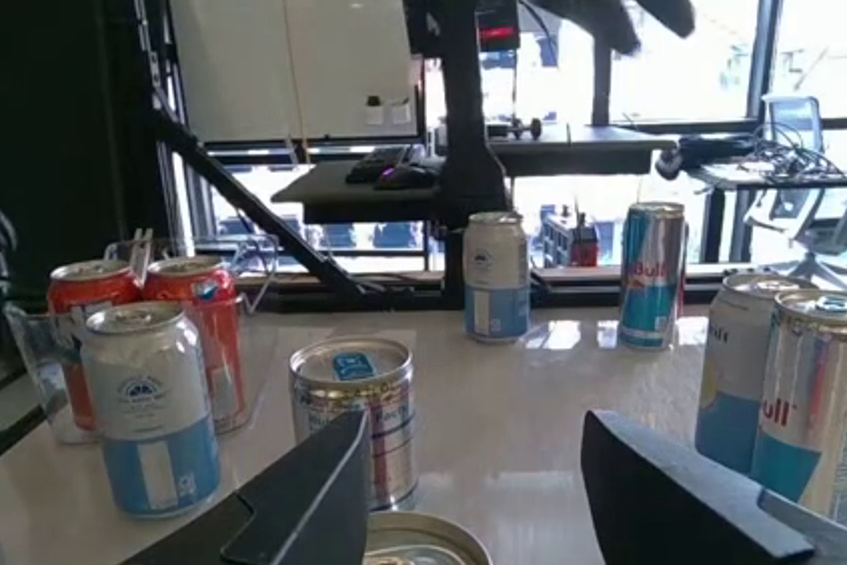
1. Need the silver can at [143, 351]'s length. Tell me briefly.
close to 13 centimetres
